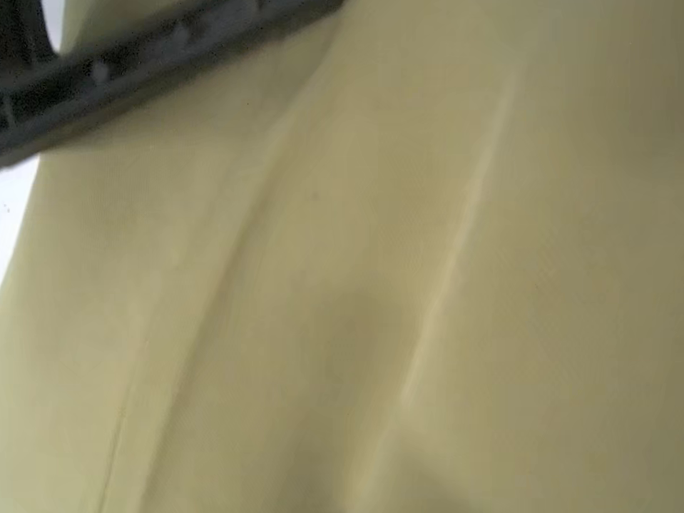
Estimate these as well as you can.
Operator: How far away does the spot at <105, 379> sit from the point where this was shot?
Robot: 12.3 centimetres
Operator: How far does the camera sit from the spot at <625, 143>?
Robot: 7.1 centimetres
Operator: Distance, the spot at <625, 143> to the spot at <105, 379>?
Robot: 12.4 centimetres
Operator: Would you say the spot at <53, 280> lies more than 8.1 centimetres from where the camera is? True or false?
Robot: True
